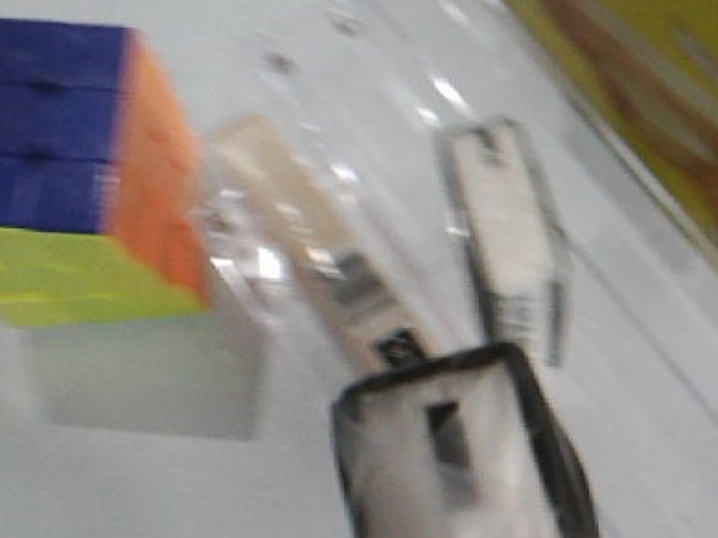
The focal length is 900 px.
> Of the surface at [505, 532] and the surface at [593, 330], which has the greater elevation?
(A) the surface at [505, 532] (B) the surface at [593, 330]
A
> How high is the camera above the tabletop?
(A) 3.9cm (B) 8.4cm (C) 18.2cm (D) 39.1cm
D
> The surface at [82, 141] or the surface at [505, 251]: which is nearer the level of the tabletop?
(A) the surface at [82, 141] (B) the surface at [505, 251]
A
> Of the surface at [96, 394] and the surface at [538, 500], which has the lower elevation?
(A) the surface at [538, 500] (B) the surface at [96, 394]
B
